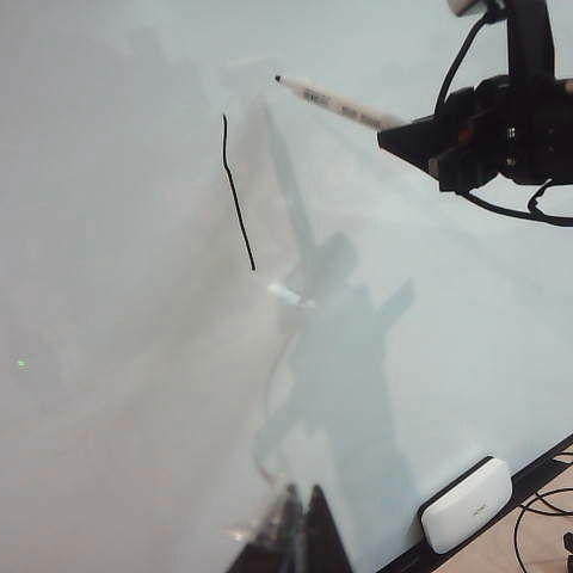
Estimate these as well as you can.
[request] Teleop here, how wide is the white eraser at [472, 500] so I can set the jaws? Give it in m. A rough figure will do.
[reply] 0.06m.
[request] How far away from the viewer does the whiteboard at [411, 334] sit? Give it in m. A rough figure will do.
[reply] 0.57m.
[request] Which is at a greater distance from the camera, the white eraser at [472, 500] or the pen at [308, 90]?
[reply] The white eraser.
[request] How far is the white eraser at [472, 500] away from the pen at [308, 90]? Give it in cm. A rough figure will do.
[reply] 49cm.
